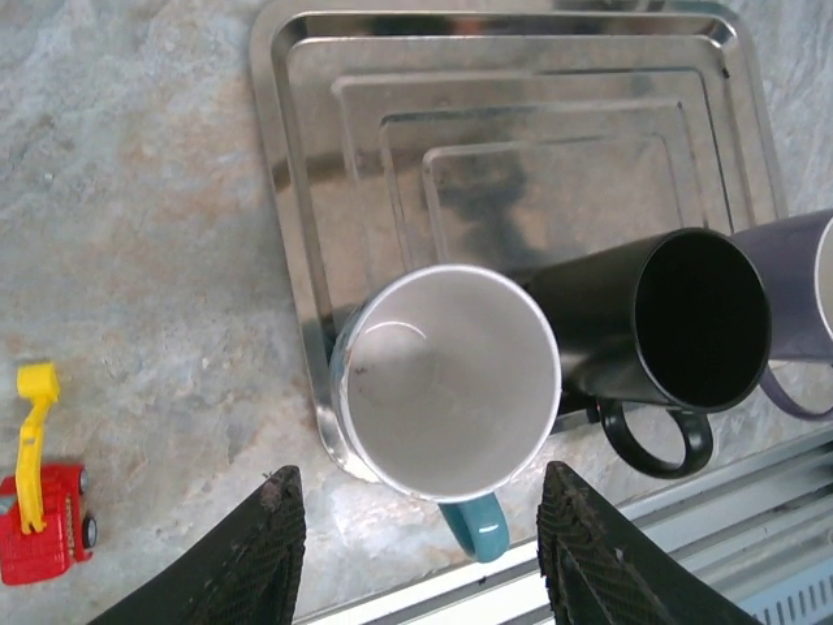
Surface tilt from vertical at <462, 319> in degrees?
5 deg
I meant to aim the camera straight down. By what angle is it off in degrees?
18 deg
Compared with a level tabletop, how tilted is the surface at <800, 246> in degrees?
89 deg
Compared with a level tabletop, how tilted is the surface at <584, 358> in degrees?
87 deg
